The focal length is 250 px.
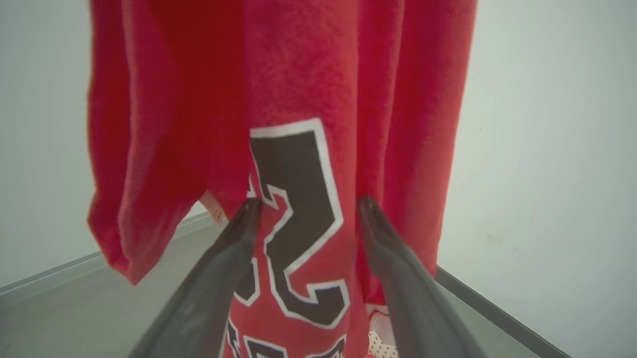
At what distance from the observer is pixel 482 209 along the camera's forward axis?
530 mm

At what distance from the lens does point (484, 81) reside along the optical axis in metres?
0.46

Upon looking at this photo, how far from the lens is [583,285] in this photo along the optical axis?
1.355 ft

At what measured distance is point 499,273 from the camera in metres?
0.54

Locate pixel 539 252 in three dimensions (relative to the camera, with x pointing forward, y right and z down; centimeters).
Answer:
(46.1, 43.0, 10.5)

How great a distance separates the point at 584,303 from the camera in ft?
1.37

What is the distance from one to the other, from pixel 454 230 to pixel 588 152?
29.8 cm

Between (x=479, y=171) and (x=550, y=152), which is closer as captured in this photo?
(x=550, y=152)

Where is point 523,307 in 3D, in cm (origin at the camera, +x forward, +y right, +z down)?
(51.7, 44.8, 23.8)

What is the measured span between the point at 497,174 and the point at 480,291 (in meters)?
0.30

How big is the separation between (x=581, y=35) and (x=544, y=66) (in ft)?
0.20

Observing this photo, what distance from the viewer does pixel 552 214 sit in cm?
42.6

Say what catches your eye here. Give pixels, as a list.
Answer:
- garment (298,74)

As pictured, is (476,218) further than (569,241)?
Yes

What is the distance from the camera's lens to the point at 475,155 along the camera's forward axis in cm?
50.8

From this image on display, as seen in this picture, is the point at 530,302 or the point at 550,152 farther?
the point at 530,302

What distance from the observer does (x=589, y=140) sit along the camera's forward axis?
1.171 ft

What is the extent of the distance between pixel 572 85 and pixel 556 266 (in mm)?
322
